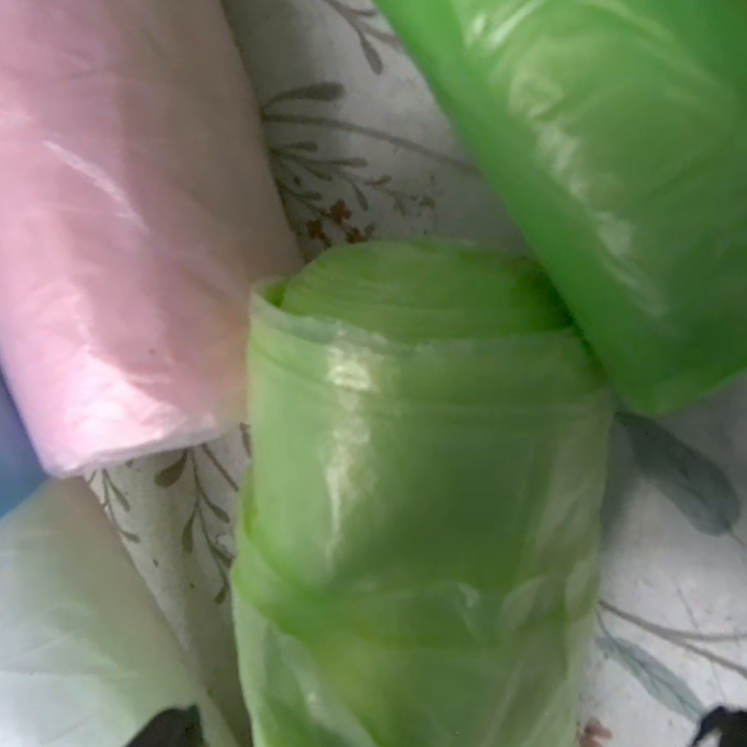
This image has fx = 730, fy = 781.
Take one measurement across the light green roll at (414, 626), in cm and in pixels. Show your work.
Real size ≈ 5.0 cm
Edge pixels: (233, 613), (590, 639)
Size in the image = sqrt((590 - 233)^2 + (639 - 613)^2) = 358 px
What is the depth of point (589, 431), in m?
0.090
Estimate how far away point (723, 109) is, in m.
0.070
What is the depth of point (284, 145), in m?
0.135
